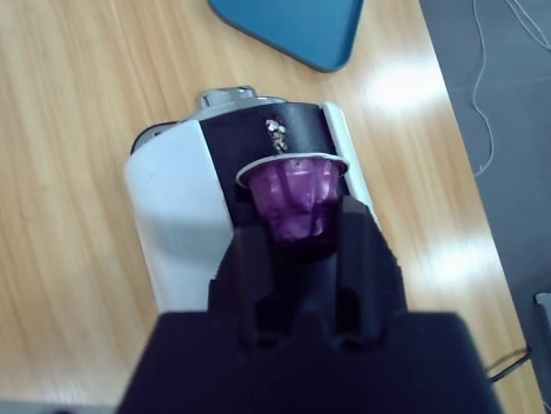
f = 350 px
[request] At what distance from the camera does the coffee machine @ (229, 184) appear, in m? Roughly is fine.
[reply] 0.12 m
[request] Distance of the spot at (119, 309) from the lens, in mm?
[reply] 296 mm
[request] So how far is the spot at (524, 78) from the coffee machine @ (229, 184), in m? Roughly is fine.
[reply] 2.18 m
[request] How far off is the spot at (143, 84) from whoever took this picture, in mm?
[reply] 339 mm
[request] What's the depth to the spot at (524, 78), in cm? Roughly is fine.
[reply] 173 cm
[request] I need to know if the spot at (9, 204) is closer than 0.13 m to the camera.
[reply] Nope
